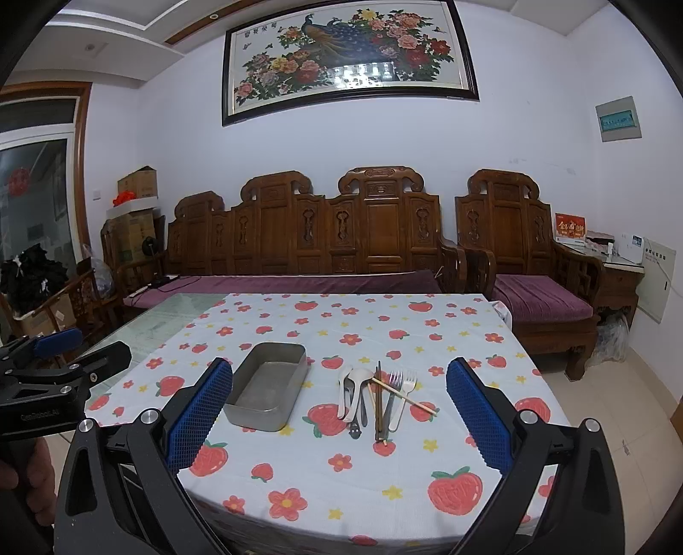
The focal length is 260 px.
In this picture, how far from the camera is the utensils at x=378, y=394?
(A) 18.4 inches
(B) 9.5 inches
(A)

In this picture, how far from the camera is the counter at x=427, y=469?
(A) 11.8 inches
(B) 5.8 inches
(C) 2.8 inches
(A)

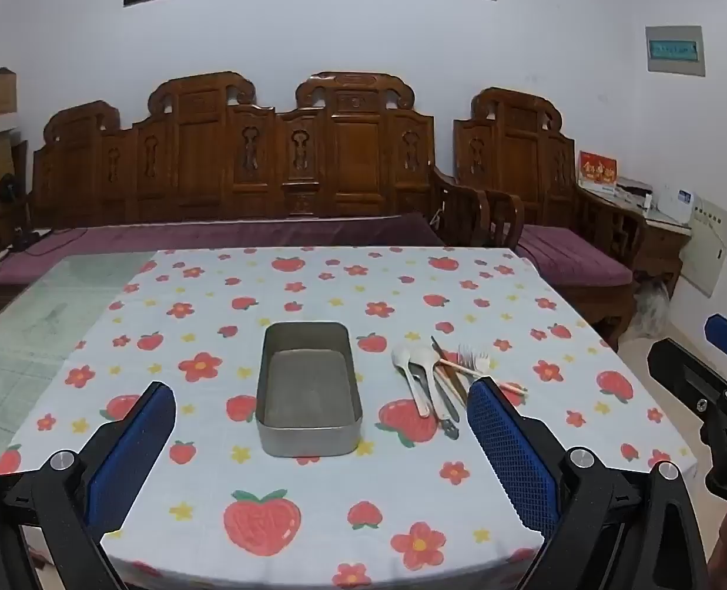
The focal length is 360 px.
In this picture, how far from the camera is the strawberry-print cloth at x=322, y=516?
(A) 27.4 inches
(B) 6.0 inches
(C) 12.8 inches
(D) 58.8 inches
(C)

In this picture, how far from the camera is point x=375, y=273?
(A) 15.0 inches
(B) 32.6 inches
(B)

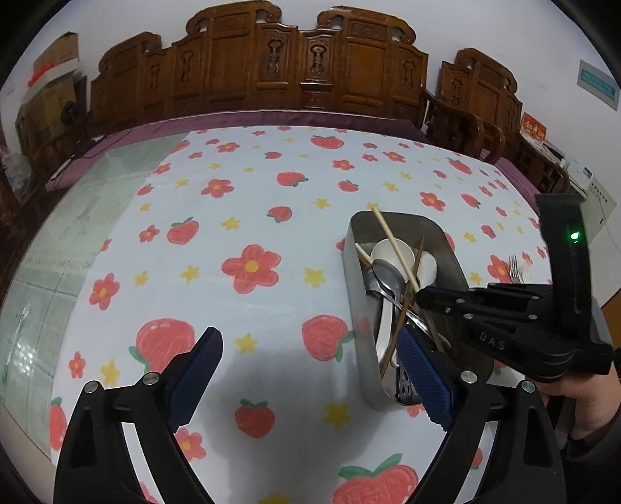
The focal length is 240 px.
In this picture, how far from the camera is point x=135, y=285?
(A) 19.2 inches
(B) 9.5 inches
(B)

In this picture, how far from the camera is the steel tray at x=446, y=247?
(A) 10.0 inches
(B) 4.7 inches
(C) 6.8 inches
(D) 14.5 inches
(A)

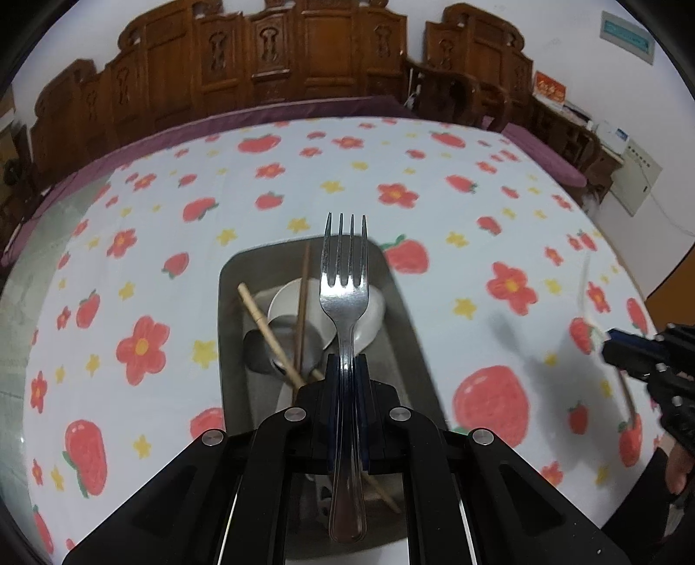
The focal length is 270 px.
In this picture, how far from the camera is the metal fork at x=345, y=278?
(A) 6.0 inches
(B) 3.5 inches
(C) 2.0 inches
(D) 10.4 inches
(A)

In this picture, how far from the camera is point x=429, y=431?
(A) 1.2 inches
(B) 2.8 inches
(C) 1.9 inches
(B)

